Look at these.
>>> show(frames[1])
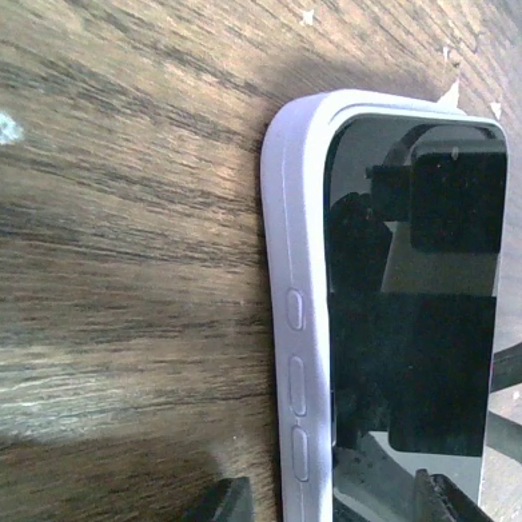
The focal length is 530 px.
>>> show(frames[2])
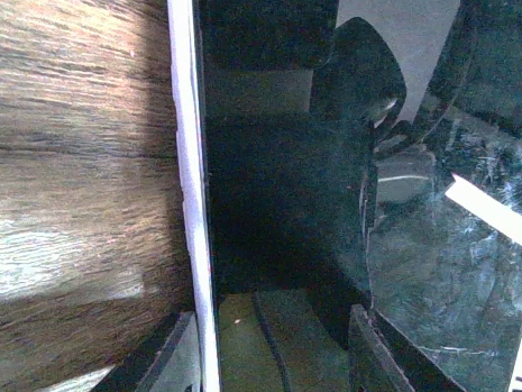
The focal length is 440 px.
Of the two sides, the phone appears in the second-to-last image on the right.
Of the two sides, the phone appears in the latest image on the right.
